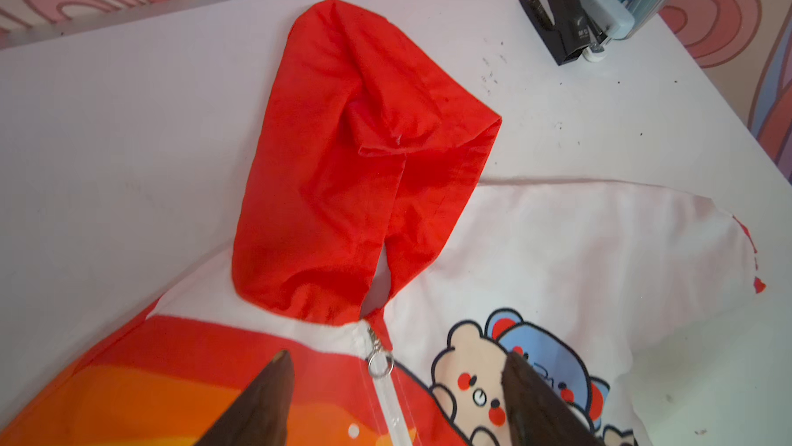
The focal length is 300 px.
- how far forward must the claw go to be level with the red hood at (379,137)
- 18.4 cm from the fingertips.
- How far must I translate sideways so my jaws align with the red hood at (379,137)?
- Probably 1.1 cm to the left.
